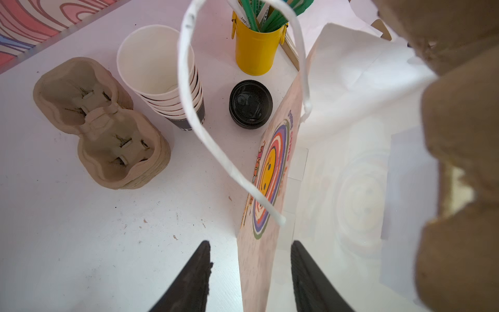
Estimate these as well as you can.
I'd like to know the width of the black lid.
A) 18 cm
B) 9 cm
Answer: B
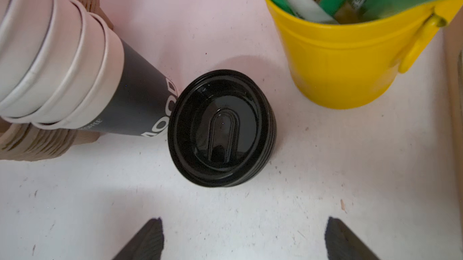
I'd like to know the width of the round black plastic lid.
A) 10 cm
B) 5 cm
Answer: A
